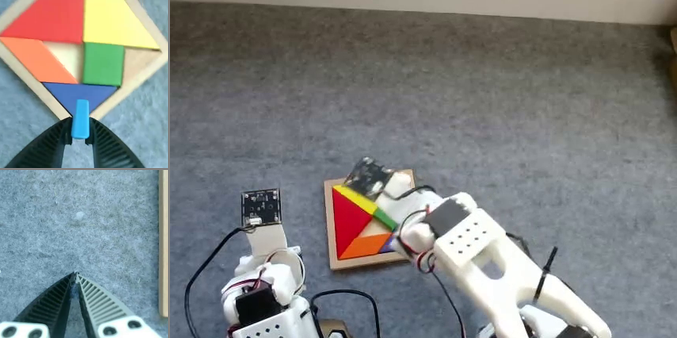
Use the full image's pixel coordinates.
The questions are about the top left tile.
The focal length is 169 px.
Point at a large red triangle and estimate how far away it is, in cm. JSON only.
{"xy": [48, 20], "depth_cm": 14.0}
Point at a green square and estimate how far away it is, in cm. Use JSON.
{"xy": [103, 63], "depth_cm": 14.9}
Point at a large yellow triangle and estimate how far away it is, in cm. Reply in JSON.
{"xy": [115, 24], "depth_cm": 14.4}
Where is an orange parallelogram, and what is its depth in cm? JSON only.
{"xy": [34, 60], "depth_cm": 14.5}
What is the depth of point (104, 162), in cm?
8.5
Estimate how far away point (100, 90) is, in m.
0.154
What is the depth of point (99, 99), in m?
0.156
